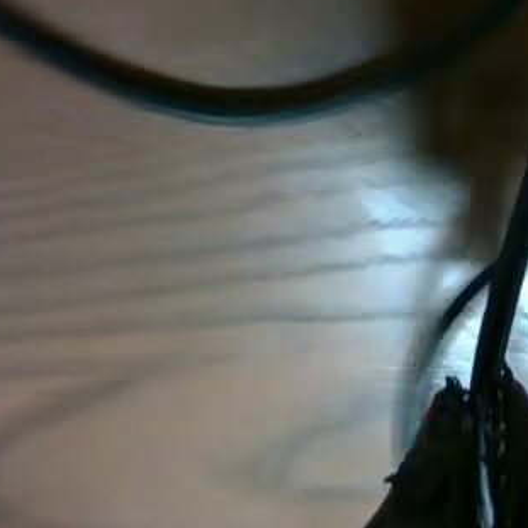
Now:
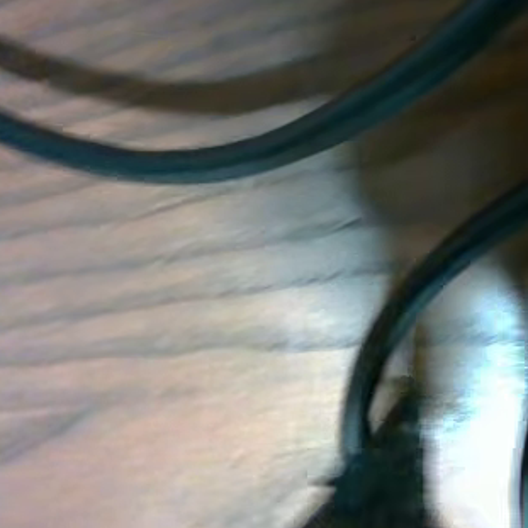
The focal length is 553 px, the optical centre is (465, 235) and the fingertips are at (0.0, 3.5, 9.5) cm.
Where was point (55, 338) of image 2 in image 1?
[120, 313]
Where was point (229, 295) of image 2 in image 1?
[278, 278]
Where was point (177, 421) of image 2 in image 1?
[219, 382]
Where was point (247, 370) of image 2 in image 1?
[286, 339]
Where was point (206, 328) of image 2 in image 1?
[255, 305]
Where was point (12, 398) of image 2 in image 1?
[71, 365]
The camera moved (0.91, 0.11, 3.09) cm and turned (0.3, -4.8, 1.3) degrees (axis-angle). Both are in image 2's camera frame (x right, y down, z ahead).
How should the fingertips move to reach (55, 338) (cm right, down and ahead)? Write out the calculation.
Same point in image 1: (120, 313)
Lens distortion: small
Without the rotation = (120, 313) rotated by (-0.3, 4.8, -1.3) degrees = (183, 319)
Parallax in x = 183 - 55 = 128 px
Pixels from centre = 183 - 465 = -282 px
Depth = (focal length * move right - pixels from centre * move ahead) / parallax = (553 * 0.91 - (-282) * 3.09) / 128 = (503.23 - (-871.38)) / 128 = 1374.61 / 128 = 10.7 cm
Right of the camera = (x - centre x) * depth / focal length = (55 - 465) * 10.7 / 553 = -7.9 cm
Down from the camera = (y - centre y) * depth / focal length = (338 - 235) * 10.7 / 553 = 2.0 cm
Offset = (right, down, depth) - fingertips = (-7.9, 2.0, 10.7) - (0.0, 3.5, 9.5) = (-7.9, -1.5, 1.2) cm
Between the fingers? no
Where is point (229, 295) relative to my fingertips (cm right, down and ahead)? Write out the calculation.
Same point in image 1: (278, 278)
Lens distortion: small
Without the rotation = (278, 278) rotated by (-0.3, 4.8, -1.3) degrees = (329, 283)
Parallax in x = 329 - 229 = 100 px
Pixels from centre = 329 - 465 = -136 px
Depth = (focal length * move right - pixels from centre * move ahead) / parallax = (553 * 0.91 - (-136) * 3.09) / 100 = (503.23 - (-420.24)) / 100 = 923.47 / 100 = 9.2 cm
Right of the camera = (x - centre x) * depth / focal length = (229 - 465) * 9.2 / 553 = -3.9 cm
Down from the camera = (y - centre y) * depth / focal length = (295 - 235) * 9.2 / 553 = 1.0 cm
Offset = (right, down, depth) - fingertips = (-3.9, 1.0, 9.2) - (0.0, 3.5, 9.5) = (-3.9, -2.5, -0.3) cm
Between the fingers? no
